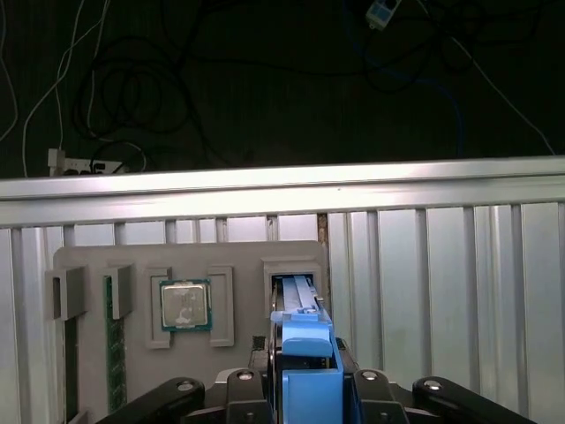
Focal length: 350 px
What's the depth to the point at x=305, y=62? Answer in cm. Answer in JSON. -> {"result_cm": 109.5}
At which pixel can you see the memory stick, and how far away, in cm? Answer in JSON. -> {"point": [113, 352], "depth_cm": 24.6}
Is the grey holder block at pixel x=238, y=256 more than 60cm from where the picture was taken? Answer in JSON. -> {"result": false}
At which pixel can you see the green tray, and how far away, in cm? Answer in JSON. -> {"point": null, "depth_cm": null}
Give the pixel coordinates of a processor chip. Answer in JSON. -> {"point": [184, 305]}
